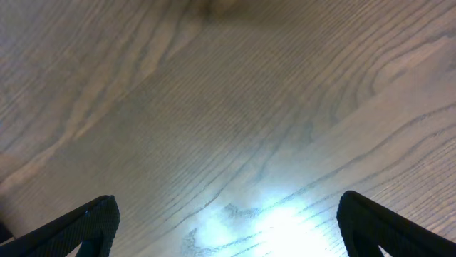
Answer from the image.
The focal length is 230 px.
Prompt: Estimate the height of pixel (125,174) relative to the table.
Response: It's 0 centimetres up.

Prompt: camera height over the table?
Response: It's 27 centimetres up.

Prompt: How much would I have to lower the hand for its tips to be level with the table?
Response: The tips are 18 centimetres up.

